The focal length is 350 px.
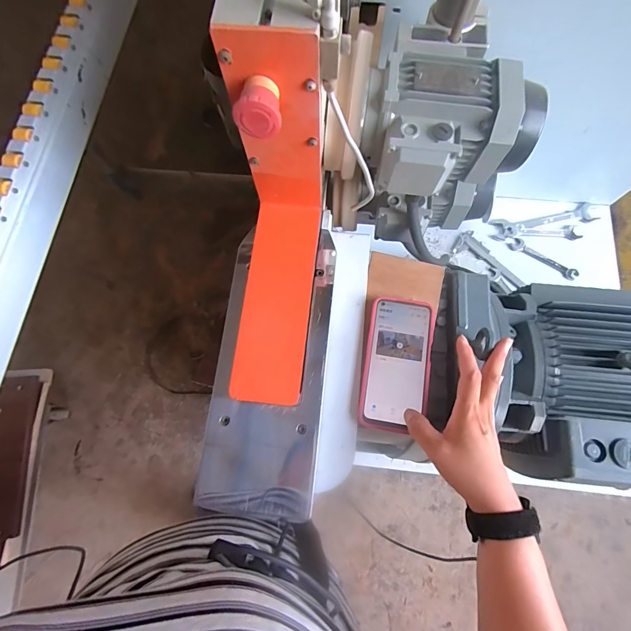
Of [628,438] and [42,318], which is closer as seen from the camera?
[628,438]

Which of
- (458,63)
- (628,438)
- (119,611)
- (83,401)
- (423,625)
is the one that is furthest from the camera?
(83,401)

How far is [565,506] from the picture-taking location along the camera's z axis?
3.849ft

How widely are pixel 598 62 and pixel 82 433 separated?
5.579ft

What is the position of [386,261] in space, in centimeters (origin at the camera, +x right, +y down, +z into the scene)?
(9.8, -7.5, 48.6)

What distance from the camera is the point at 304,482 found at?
1.300 ft

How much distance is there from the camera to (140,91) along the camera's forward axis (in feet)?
4.871

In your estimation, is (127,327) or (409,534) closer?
(409,534)

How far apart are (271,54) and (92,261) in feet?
4.299

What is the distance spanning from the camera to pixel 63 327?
1.297m

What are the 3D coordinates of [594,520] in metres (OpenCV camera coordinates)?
(0.917, 0.673, 1.151)

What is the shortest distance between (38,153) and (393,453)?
2.413 ft

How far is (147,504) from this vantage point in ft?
3.863

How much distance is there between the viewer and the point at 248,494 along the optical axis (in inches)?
15.50

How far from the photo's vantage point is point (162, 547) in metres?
0.369

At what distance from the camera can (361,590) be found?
43.12 inches

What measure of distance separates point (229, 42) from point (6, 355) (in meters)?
0.560

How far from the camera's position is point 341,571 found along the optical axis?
1.095m

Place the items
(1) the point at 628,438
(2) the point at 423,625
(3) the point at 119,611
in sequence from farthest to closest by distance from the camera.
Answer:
(2) the point at 423,625 > (1) the point at 628,438 > (3) the point at 119,611

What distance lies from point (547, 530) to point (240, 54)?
5.025ft

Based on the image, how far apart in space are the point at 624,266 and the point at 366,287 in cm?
143.8

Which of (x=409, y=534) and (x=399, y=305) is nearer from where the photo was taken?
(x=399, y=305)

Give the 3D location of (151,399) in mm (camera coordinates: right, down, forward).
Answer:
(-587, 299, 1253)
